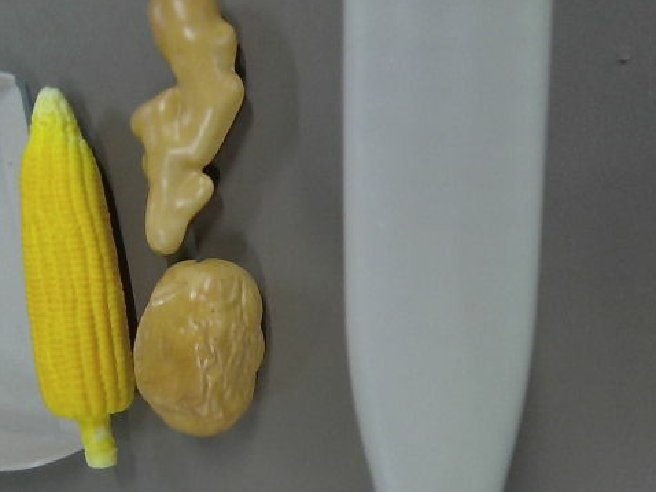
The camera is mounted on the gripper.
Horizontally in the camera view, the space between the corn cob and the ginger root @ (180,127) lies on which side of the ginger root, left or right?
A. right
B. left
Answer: B
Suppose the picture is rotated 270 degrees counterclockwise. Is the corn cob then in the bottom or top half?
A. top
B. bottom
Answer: A
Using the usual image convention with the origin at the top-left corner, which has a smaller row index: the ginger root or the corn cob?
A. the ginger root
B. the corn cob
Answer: A
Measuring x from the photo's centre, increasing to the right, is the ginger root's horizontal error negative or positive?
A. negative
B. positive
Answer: A
